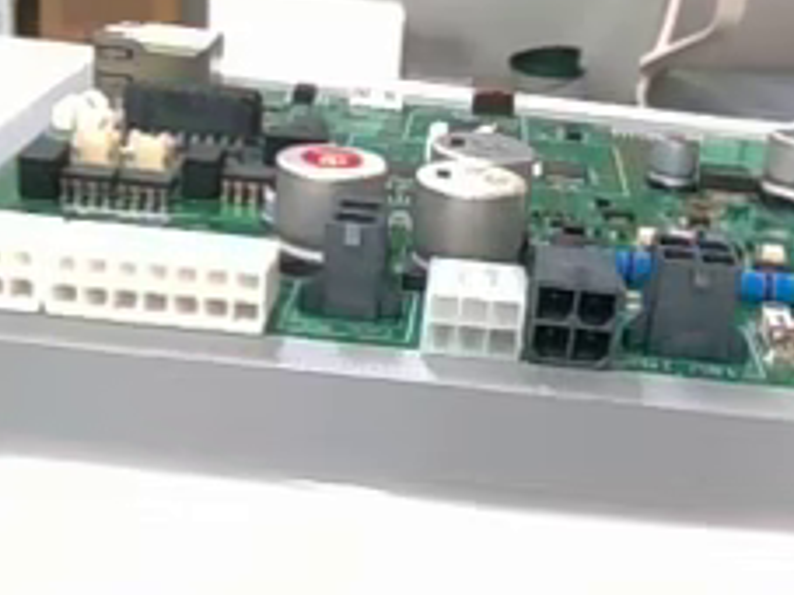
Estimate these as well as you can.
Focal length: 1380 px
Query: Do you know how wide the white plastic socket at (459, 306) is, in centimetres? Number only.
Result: 1.4
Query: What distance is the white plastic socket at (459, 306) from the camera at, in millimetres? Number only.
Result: 193
